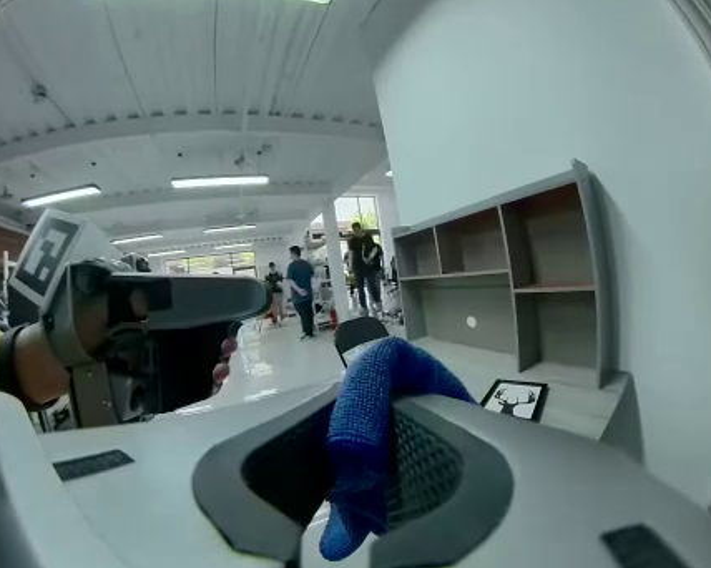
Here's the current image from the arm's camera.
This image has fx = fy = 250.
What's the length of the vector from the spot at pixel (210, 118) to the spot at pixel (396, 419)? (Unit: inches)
I'd say 113.4 inches.
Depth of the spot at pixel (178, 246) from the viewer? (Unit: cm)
I'd say 442.2 centimeters.
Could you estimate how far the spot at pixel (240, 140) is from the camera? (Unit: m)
Its depth is about 2.486 meters.
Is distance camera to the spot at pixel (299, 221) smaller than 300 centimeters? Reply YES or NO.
NO.
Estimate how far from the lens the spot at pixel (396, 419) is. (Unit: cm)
It's roughly 8.8 centimeters from the lens.
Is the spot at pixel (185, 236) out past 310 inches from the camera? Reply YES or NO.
NO.
